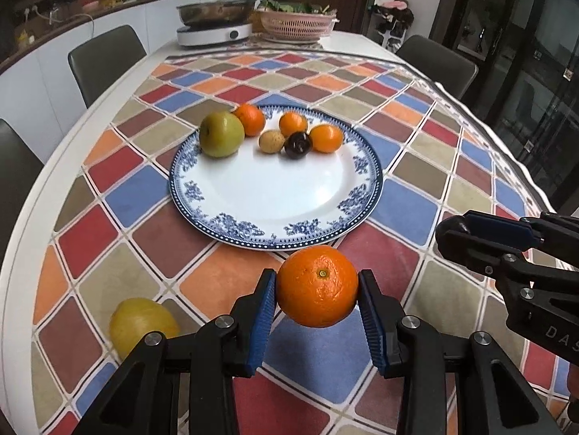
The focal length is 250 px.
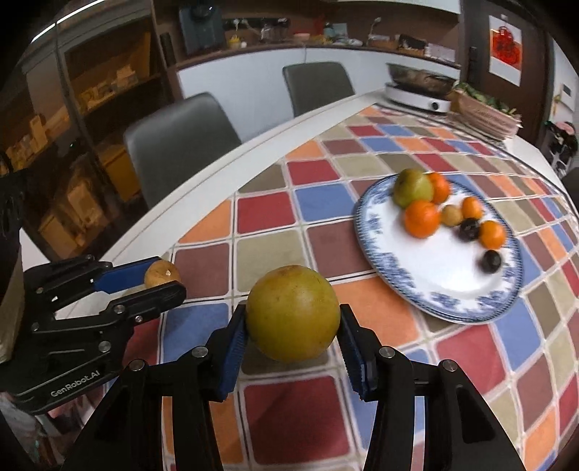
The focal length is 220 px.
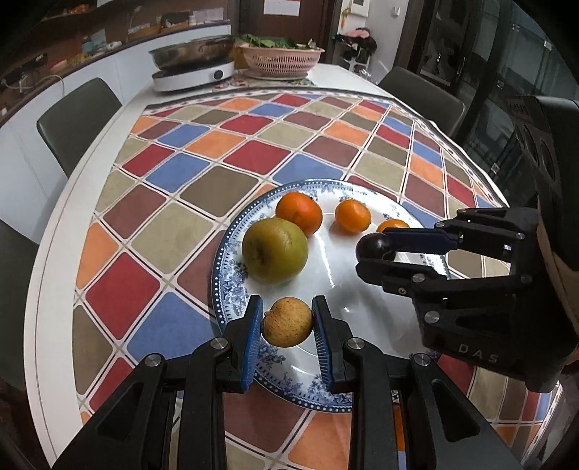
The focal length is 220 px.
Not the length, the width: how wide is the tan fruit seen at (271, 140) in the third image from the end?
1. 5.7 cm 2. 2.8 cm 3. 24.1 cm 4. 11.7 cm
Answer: 2
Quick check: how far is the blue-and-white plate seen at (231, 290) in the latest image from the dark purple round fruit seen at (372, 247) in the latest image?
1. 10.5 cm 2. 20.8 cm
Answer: 1
